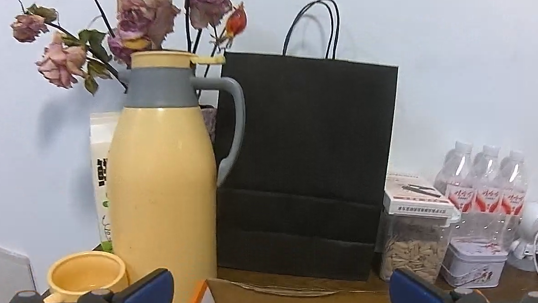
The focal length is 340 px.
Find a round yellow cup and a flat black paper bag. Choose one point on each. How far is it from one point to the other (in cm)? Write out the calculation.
Round yellow cup: at (87, 277), depth ~ 35.8 cm
Flat black paper bag: at (307, 175), depth ~ 49.1 cm
Offset in the image plane ~ 30.4 cm
Depth offset = 49.1 - 35.8 = 13.3 cm
Total distance = sqrt(offset in the image plane**2 + depth offset**2) = sqrt(30.4**2 + 13.3**2) = 33.2 cm
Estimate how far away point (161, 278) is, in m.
0.123
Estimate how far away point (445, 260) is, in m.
0.525
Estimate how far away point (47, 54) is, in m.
0.340
